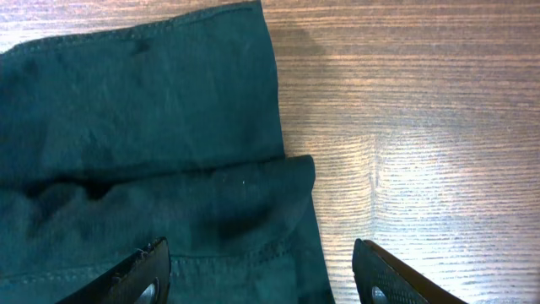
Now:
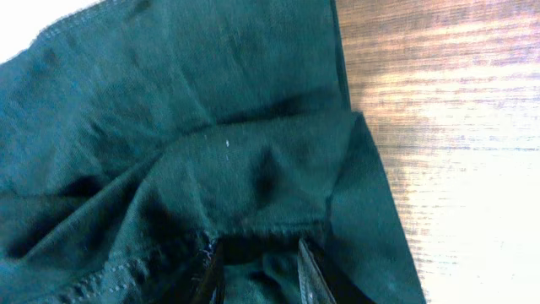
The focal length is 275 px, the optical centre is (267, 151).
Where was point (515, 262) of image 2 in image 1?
[376, 185]
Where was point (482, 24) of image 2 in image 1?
[356, 55]
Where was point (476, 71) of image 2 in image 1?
[355, 81]
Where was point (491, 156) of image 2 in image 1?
[363, 128]
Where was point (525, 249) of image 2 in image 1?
[380, 178]
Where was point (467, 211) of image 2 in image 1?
[353, 160]
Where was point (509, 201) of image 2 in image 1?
[372, 152]
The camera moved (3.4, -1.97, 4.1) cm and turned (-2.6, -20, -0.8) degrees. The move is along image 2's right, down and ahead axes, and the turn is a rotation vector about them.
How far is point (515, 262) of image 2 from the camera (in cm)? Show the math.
Match in image 1: (376, 185)
Lens distortion: small
Without the rotation = (376, 185) rotated by (2.6, 20, 0.8) degrees = (510, 182)
Parallax in y = 182 − 262 = -80 px
Pixels from centre = 182 − 151 = 31 px
Depth = (focal length × move down − pixels from centre × move ahead) / parallax = (275 × (-1.97) − 31 × 4.1) / (-80) = (-541.75 − 127.1) / (-80) = -668.85 / (-80) = 8.4 cm
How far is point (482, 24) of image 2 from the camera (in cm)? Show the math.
Match in image 1: (356, 55)
Lens distortion: small
Without the rotation = (356, 55) rotated by (2.6, 20, 0.8) degrees = (487, 21)
Parallax in x = 487 − 482 = 5 px, too small to triangulate
Estimated depth ≈ 8.2 cm
